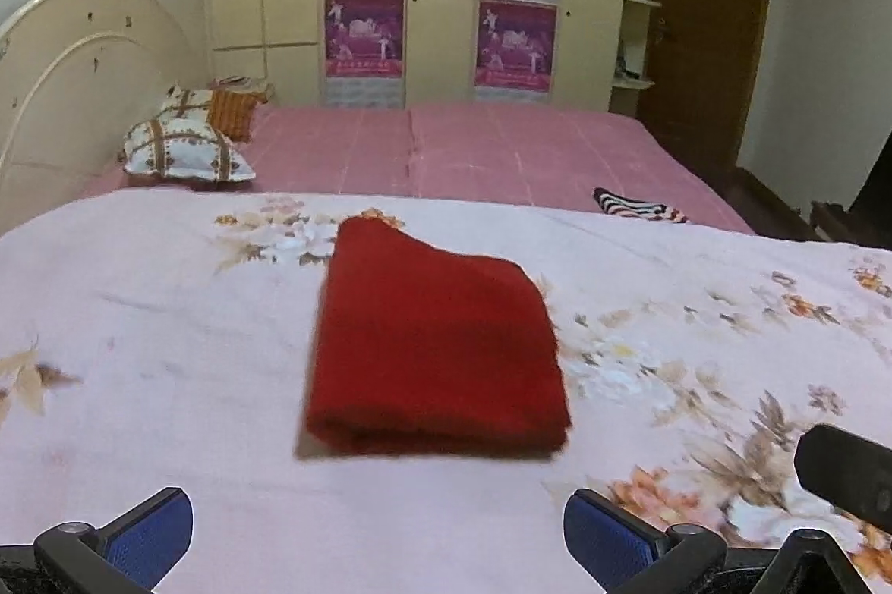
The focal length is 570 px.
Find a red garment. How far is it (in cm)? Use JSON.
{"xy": [436, 348], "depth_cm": 46.5}
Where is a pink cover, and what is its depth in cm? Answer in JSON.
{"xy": [486, 153], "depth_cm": 154.9}
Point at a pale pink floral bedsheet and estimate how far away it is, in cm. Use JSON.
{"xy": [124, 348], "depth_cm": 51.7}
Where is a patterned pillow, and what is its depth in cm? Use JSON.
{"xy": [166, 146], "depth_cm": 141.4}
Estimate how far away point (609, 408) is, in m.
0.471
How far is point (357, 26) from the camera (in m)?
2.356
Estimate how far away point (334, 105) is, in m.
2.612
